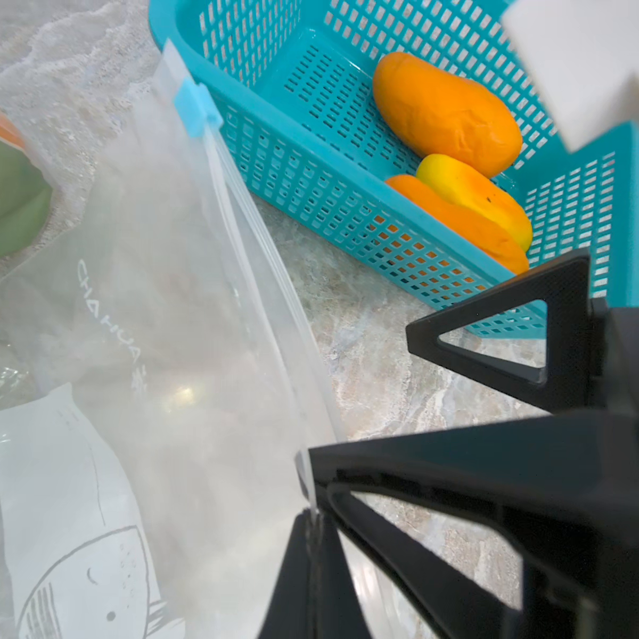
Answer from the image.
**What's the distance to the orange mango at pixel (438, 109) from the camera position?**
0.323 m

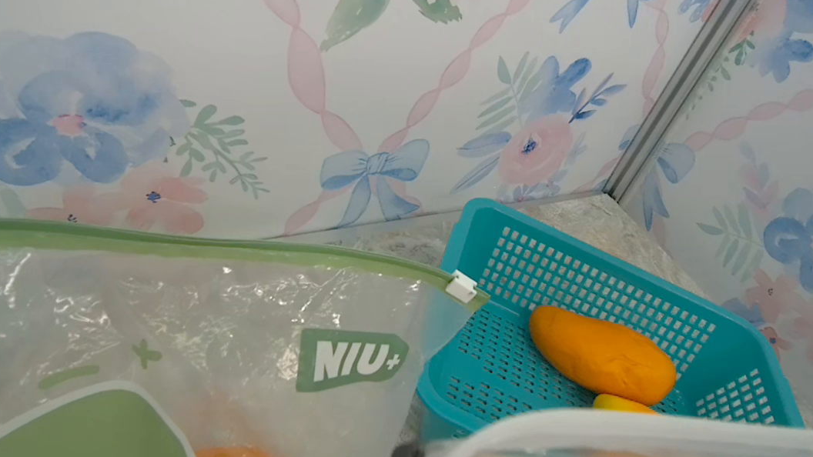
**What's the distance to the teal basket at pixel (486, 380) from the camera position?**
0.529 m

